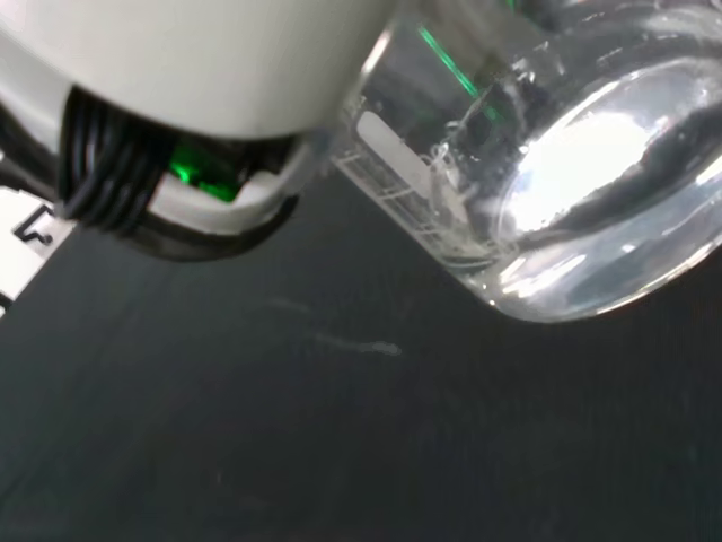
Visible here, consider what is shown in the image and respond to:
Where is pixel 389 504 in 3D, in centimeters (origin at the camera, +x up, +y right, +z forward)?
(-8.1, 0.9, 24.2)

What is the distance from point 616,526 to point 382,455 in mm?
91

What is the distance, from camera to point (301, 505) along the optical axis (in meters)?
0.27

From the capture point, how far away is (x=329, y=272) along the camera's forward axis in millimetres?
372

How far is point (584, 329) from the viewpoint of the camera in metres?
0.25

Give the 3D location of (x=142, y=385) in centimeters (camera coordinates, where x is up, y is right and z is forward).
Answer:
(-6.6, -12.9, 40.3)

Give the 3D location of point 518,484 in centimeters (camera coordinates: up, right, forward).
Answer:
(-6.7, 4.9, 21.9)

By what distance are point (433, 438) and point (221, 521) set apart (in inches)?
3.90

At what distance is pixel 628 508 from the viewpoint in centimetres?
19.5

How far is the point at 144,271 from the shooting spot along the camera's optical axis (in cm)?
52.5

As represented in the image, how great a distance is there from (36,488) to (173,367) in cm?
9.9

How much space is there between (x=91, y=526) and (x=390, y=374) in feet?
0.55

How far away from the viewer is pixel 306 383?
12.44 inches

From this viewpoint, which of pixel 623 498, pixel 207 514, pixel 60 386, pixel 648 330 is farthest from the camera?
pixel 60 386

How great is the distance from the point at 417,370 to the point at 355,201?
159mm

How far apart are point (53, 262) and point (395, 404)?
514 millimetres

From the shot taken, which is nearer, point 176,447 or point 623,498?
point 623,498

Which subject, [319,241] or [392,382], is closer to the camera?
[392,382]

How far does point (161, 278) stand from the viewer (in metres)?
0.50

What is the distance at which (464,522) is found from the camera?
221 mm

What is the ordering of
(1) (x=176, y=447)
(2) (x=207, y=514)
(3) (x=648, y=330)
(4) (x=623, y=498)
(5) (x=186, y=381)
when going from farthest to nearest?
(5) (x=186, y=381)
(1) (x=176, y=447)
(2) (x=207, y=514)
(3) (x=648, y=330)
(4) (x=623, y=498)

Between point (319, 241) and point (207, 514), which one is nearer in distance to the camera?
point (207, 514)

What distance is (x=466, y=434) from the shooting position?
244mm
